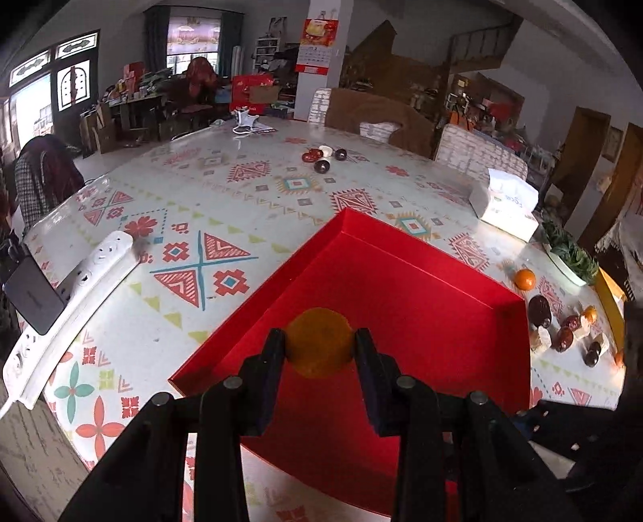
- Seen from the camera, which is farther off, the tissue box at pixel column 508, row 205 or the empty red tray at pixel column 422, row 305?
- Farther: the tissue box
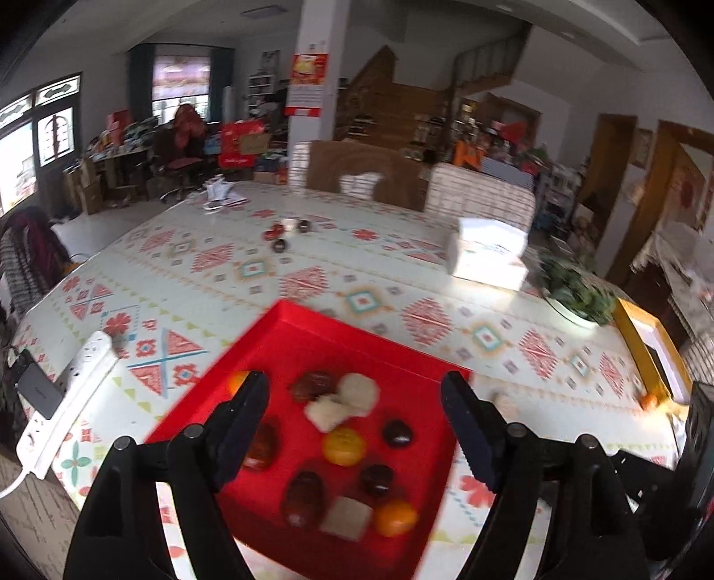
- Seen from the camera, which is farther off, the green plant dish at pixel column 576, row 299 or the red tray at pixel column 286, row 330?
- Farther: the green plant dish
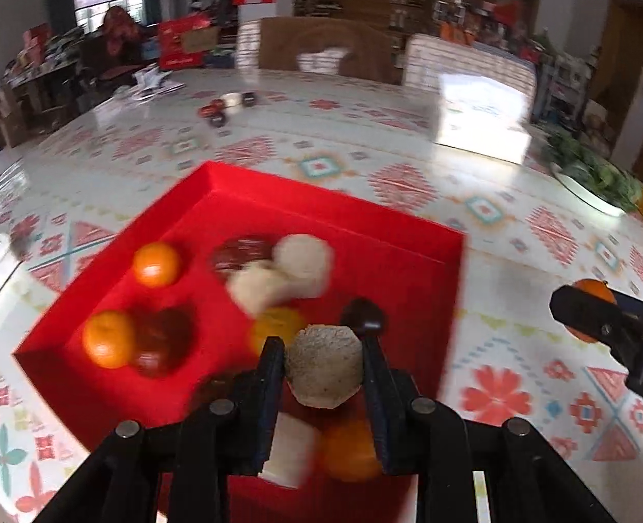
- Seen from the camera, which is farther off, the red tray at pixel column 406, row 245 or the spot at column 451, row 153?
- Farther: the spot at column 451, row 153
